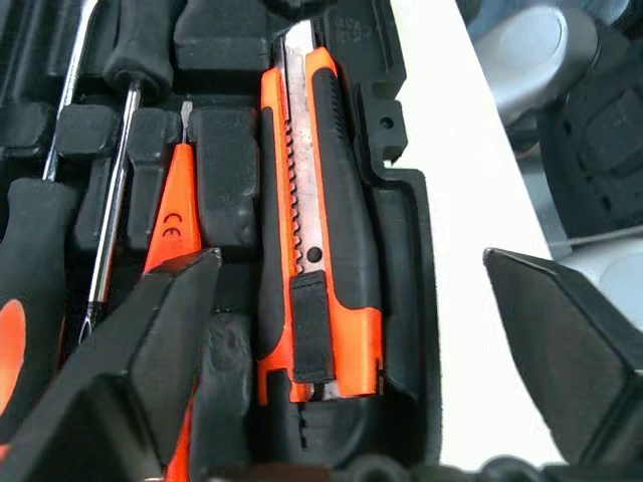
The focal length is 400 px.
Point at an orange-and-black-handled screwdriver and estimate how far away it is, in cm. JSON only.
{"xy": [319, 311], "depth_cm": 10.9}
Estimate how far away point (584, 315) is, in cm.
6.7
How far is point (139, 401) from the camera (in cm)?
6.2
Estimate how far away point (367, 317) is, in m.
0.106
